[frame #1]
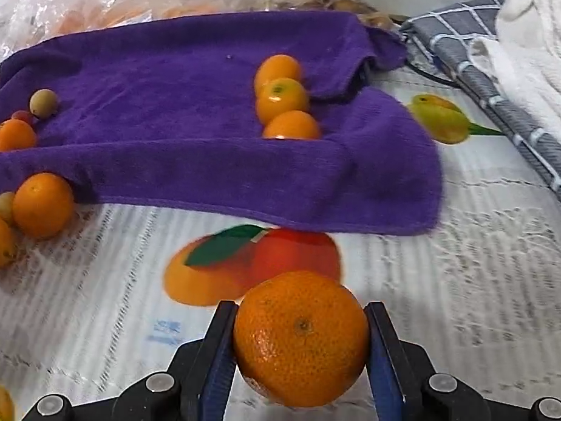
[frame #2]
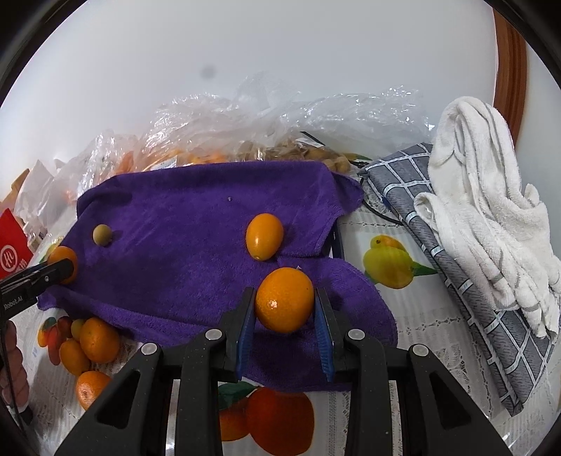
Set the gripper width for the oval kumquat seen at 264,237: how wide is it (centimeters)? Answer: approx. 3.1 cm
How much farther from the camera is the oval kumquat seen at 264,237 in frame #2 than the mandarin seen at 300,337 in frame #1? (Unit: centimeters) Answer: 7.8 cm
